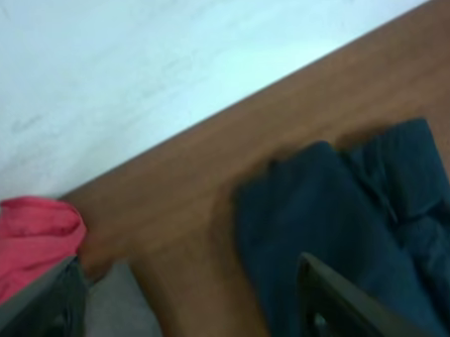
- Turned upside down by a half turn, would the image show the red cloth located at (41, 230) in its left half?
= no
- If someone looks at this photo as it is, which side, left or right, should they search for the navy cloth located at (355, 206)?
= right
